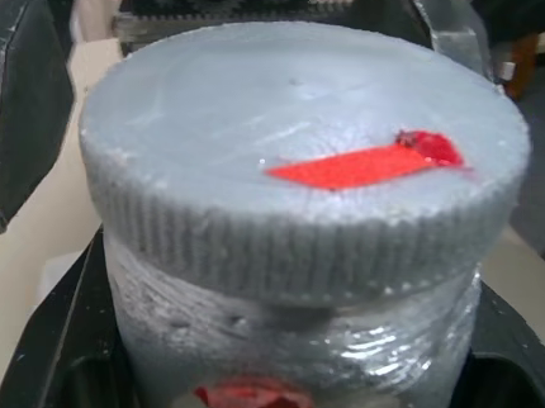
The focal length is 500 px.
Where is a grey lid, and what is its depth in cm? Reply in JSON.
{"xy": [212, 107], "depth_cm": 5.7}
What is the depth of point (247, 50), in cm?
6.7
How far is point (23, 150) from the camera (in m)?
0.088
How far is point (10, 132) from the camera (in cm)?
8.3
